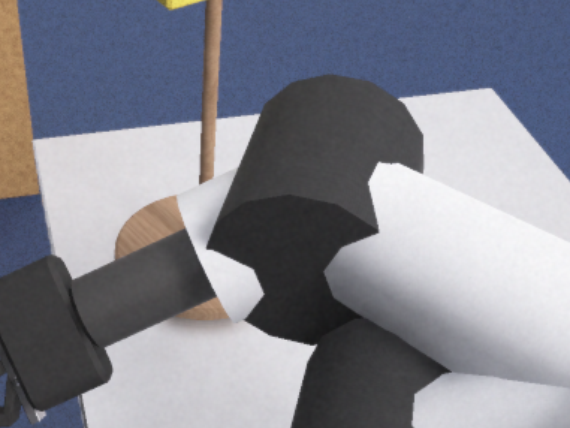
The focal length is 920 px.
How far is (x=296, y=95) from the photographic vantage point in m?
0.520

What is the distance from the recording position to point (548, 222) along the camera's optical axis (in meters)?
0.897

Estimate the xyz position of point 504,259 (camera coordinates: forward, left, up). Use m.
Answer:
(0.413, -0.097, -0.020)

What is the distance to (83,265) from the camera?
0.794 meters

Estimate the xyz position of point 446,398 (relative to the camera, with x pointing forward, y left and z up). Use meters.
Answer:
(0.413, -0.072, -0.082)

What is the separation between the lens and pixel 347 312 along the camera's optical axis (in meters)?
0.483

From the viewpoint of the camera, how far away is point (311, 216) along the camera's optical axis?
447 mm

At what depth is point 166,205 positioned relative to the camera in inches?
33.23

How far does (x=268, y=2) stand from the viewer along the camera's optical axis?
262.5 cm

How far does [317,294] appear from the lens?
1.573ft

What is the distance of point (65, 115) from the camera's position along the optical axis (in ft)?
6.985

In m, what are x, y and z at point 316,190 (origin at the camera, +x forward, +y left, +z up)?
(0.446, -0.015, 0.011)
